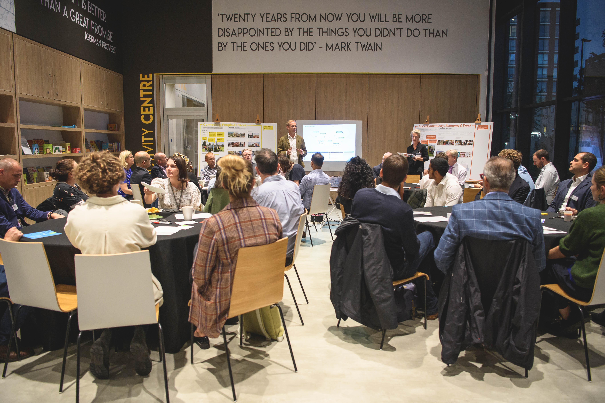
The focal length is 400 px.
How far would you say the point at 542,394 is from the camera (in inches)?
87.7

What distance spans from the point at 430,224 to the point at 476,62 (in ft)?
22.5

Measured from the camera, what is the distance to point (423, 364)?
255 centimetres

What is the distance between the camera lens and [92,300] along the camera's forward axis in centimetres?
199

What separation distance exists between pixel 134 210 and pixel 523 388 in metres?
2.40

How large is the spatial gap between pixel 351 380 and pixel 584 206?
2855 mm

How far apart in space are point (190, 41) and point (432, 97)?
17.8 feet

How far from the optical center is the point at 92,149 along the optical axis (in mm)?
7562

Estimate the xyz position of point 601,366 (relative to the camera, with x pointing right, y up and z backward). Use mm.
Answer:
(1902, -1053, -2529)

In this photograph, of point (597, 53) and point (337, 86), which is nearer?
point (597, 53)

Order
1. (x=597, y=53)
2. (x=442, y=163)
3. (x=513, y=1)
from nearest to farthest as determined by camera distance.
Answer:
(x=442, y=163), (x=597, y=53), (x=513, y=1)

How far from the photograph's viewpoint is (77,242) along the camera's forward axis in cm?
211

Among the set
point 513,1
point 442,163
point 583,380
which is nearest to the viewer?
point 583,380

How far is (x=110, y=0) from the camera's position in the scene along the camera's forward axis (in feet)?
26.8

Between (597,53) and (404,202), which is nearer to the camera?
(404,202)

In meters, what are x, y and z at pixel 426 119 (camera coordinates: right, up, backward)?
(2.73, 1.81, -8.74)

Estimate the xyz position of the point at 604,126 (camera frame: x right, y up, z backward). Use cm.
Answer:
(389, 96, -512)

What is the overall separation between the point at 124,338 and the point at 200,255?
113 cm

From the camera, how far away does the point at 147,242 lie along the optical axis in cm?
222

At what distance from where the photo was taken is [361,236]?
261cm

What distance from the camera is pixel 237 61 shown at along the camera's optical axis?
8656 millimetres

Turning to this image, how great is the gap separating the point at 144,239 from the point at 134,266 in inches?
10.3
